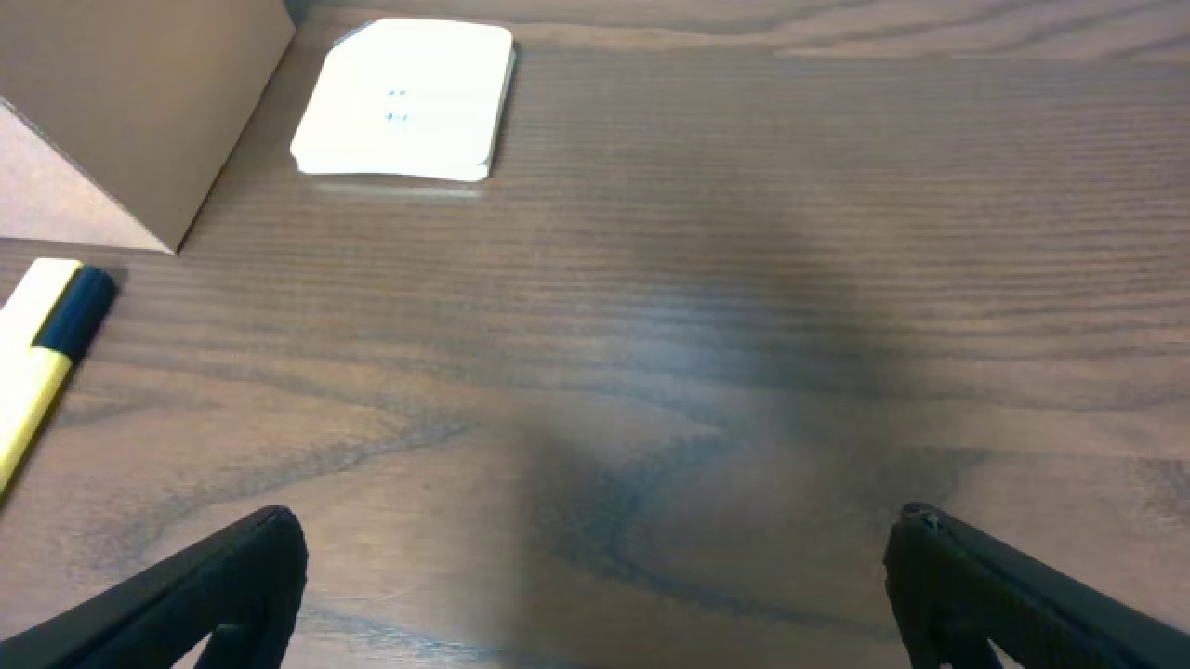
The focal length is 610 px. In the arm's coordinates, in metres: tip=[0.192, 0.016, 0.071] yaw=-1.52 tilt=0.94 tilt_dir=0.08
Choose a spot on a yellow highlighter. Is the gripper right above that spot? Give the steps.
Yellow highlighter: at (41, 363)
Where the gripper would land: (602, 604)
Error right in the image ≈ -0.186 m
Error up in the image ≈ 0.070 m
Image right, in the arm's axes = (cos(yaw), sin(yaw)) = (cos(-1.52), sin(-1.52)) = (0.051, -0.999)
Image up, in the arm's axes = (-sin(yaw), cos(yaw)) = (0.999, 0.051)
Move = error right × image right + error up × image up = -0.186 × (0.051, -0.999) + 0.070 × (0.999, 0.051) = (0.060, 0.189) m
New position = tip + move = (0.192, 0.016) + (0.060, 0.189) = (0.252, 0.205) m
Length of the move = √(0.060² + 0.189²) = 0.198 m
Lined up (within 0.02 m)? 0.198 ≥ 0.02, so no
